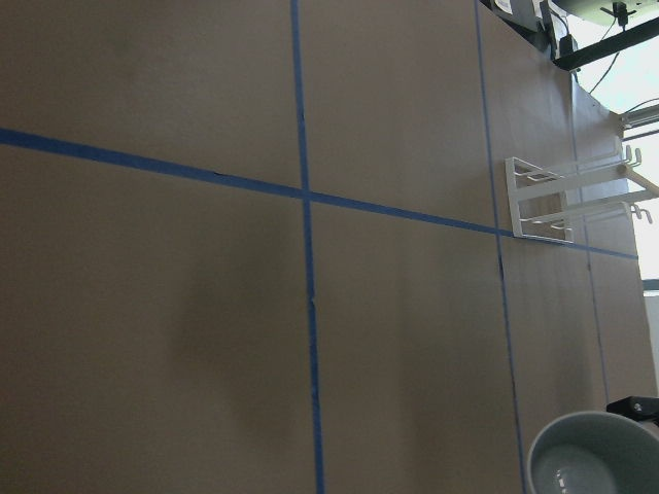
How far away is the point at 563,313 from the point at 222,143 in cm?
73.2

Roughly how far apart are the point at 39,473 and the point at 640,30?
134.2cm

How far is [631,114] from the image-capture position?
130.8cm

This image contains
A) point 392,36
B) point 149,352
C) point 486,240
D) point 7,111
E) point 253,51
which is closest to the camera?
point 7,111

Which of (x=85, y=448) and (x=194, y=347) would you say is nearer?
(x=85, y=448)

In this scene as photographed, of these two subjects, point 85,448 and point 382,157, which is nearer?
point 85,448

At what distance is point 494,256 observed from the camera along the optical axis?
28.58 inches

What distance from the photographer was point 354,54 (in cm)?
55.3

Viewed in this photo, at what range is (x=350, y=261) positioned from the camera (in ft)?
1.649

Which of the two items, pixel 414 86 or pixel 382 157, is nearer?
pixel 382 157

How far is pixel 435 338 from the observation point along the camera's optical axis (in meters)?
0.590

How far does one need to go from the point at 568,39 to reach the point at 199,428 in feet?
4.811

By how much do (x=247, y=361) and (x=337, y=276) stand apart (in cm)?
13.3

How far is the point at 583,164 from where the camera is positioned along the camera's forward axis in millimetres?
1054

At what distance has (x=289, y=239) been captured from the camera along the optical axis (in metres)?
0.449

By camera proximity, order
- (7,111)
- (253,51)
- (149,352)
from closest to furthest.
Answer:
(7,111) → (149,352) → (253,51)

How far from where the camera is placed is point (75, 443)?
303 mm

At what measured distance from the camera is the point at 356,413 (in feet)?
1.572

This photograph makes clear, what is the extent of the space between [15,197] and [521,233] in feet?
2.310

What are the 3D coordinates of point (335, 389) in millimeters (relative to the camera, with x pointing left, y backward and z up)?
(-5, -463, -135)

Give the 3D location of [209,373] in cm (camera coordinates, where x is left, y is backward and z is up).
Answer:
(9.4, -37.4, -9.6)

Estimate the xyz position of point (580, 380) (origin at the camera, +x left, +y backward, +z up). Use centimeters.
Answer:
(-46.8, -89.4, -24.4)

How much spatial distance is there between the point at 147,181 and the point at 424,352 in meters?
0.371
